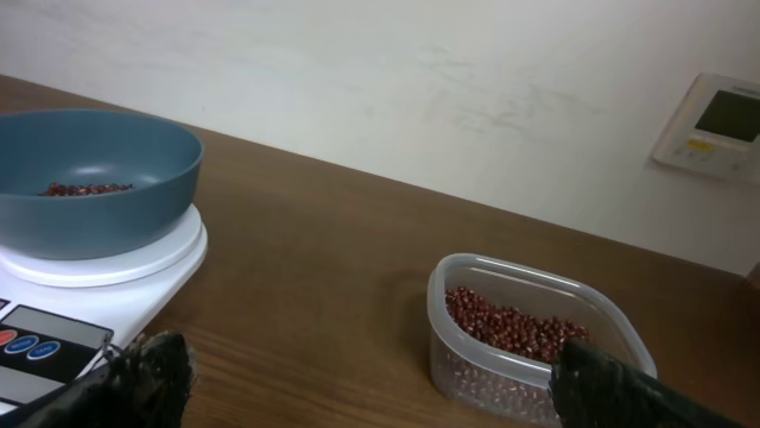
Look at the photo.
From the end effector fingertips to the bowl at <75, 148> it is 0.388 m.
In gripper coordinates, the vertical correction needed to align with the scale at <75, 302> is 0.096 m down.
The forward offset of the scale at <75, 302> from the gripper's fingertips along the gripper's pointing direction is 0.143 m.
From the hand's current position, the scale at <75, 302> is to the left.
